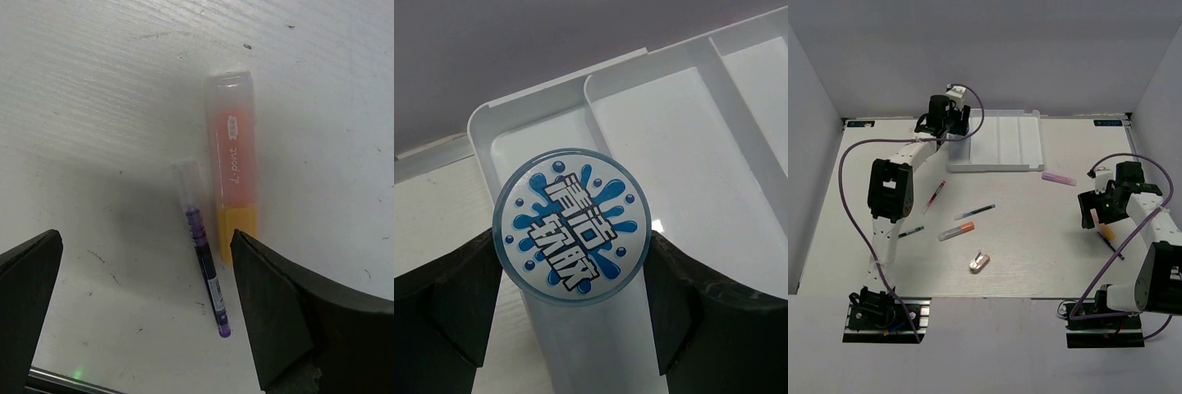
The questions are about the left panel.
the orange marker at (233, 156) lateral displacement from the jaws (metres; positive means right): +0.047
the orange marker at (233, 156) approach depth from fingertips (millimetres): 50
